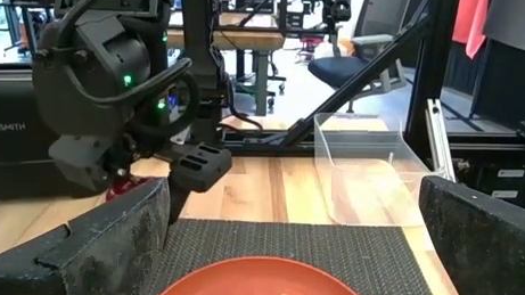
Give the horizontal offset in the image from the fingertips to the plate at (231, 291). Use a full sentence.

In the left-right direction, the plate is displaced from the claw by 39 mm to the left.

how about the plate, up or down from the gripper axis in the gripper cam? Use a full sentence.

Aiming the end effector at the plate requires, in the camera image, a move down.

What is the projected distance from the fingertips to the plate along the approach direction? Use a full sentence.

The approach depth from the fingertips to the plate is about 173 mm.

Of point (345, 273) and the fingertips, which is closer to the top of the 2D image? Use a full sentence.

The fingertips are nearer the top of the 2D image than point (345, 273).

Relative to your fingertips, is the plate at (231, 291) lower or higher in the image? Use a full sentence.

The plate at (231, 291) is lower in the image.

